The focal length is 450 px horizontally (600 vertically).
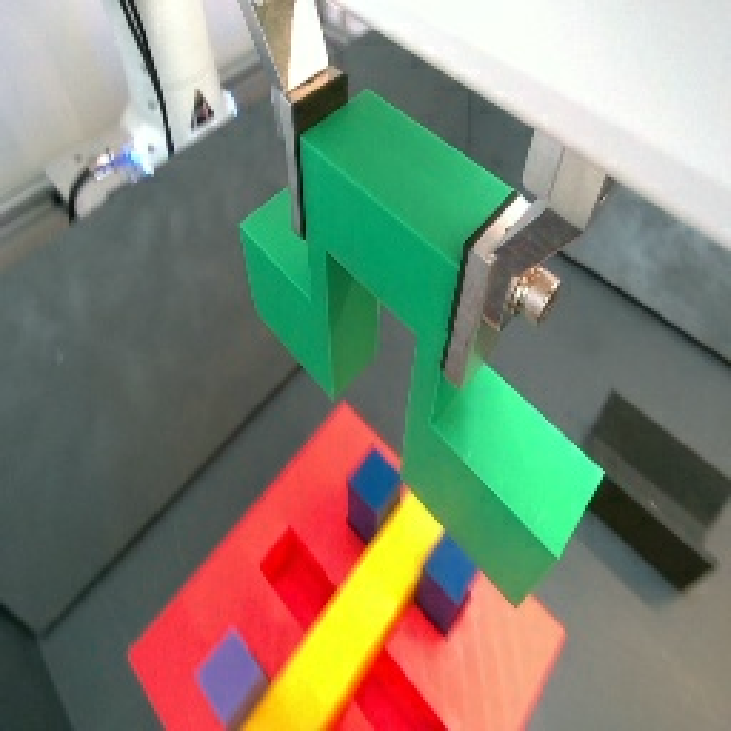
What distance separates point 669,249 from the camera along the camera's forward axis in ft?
1.717

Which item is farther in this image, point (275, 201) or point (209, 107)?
point (209, 107)

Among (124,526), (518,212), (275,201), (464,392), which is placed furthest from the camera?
(124,526)

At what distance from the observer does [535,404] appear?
489 millimetres

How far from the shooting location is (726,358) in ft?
1.666

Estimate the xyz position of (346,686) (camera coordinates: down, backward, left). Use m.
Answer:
(0.156, -0.291, 0.006)

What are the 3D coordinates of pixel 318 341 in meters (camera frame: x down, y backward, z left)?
(-0.010, -0.215, 0.018)

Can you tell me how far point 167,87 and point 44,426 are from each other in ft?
1.074

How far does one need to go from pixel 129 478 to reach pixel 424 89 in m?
0.506

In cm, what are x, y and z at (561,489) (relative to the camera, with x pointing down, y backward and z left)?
(3.3, -16.2, -7.4)

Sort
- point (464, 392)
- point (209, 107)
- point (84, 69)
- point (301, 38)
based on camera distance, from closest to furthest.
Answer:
point (301, 38) → point (464, 392) → point (209, 107) → point (84, 69)

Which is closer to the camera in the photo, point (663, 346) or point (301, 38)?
point (301, 38)

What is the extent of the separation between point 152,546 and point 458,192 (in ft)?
1.301

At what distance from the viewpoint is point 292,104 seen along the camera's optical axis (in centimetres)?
14.6

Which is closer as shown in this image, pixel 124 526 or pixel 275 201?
pixel 275 201

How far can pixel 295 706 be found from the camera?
28.5 cm

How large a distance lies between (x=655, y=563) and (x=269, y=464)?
36.8 cm

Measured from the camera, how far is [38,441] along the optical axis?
376 mm

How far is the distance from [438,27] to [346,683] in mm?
295

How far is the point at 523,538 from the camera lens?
0.525 ft

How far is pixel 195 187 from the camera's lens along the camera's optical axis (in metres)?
0.444

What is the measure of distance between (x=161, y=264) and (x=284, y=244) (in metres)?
0.259

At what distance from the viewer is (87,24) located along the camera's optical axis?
760 millimetres
